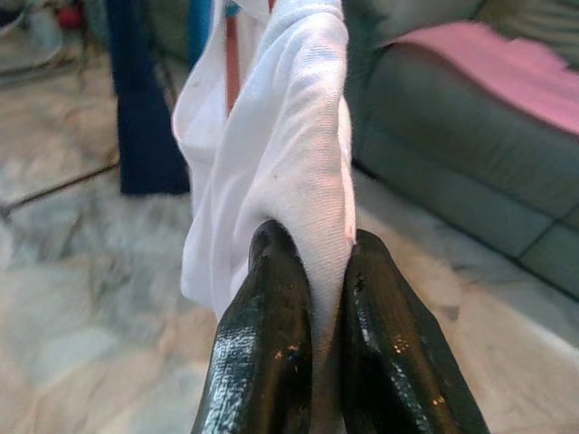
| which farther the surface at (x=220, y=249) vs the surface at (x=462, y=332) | surface at (x=462, y=332) |
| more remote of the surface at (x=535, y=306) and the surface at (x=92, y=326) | surface at (x=535, y=306) |
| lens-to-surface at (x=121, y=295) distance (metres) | 0.848 |
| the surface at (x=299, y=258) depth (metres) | 0.070 |
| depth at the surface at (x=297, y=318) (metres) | 0.060 |
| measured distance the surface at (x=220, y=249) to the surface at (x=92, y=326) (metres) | 0.807 |
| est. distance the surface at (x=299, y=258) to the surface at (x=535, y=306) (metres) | 1.108 |
